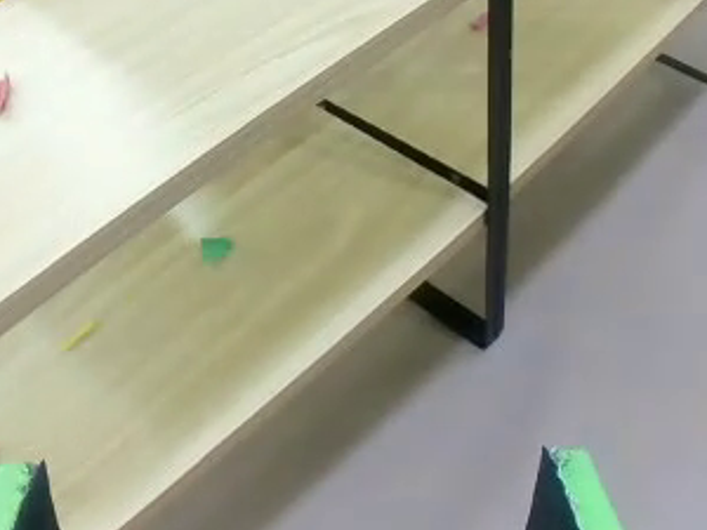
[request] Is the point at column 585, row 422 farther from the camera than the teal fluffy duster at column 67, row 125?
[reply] I can't see the teal fluffy duster here.
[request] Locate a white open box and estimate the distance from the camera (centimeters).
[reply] I can't spot any white open box.
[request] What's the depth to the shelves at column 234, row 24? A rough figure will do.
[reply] I'd say 38cm.
